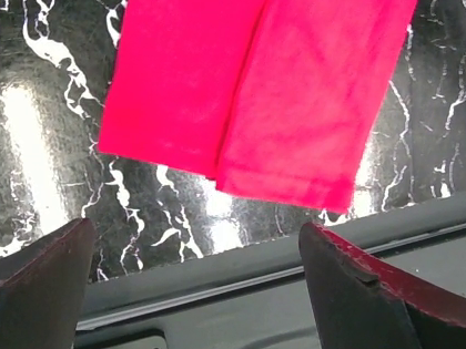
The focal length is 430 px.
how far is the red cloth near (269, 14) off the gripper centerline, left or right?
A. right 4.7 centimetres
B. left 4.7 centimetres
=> A
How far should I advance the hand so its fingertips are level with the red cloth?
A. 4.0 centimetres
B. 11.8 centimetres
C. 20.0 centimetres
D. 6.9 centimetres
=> C
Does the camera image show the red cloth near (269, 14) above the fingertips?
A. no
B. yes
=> B
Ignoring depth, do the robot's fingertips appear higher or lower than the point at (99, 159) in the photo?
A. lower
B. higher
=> A
